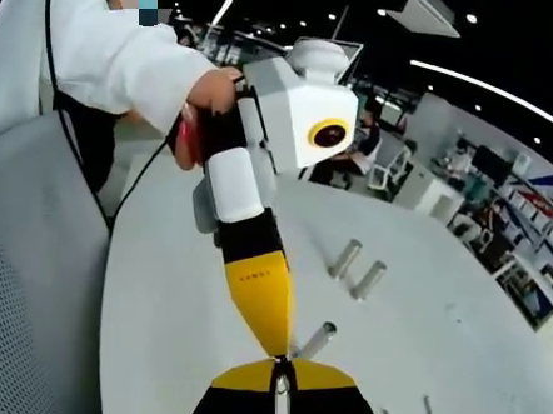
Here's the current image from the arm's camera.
For this image, determine the depth of the spot at (x=305, y=247). Round it.
Answer:
0.42 m.
I wonder if the spot at (x=163, y=304) is further away from the camera than the spot at (x=333, y=48). True or false?
Answer:
True.
Estimate the distance between the camera and the spot at (x=155, y=284). Round it.
Answer:
0.25 m.
What distance is the spot at (x=357, y=163) from the camera at? Round it.
Answer:
2.38 m.
From the camera's viewpoint, is the spot at (x=259, y=163) closer in than the spot at (x=468, y=138)? True or false?
Answer:
True.
